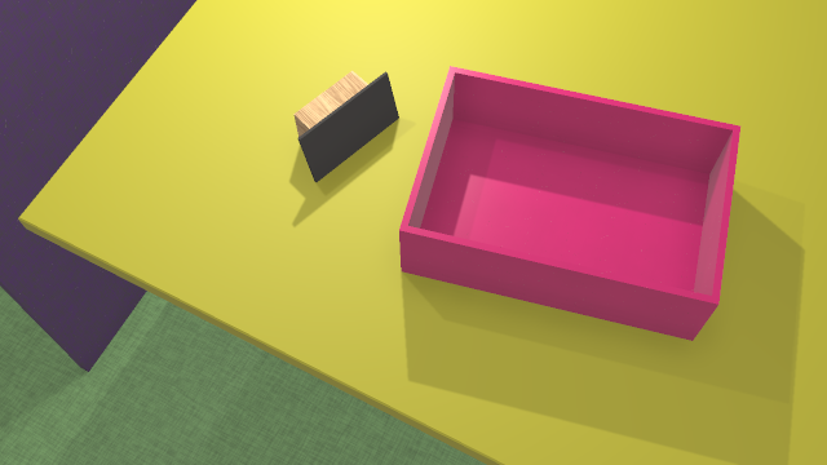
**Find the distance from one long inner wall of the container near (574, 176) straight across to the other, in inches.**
8.3

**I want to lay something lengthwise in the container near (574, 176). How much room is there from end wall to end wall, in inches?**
12.8

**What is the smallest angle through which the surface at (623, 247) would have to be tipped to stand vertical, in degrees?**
90

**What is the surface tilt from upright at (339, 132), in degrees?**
14

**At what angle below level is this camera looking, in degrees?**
62

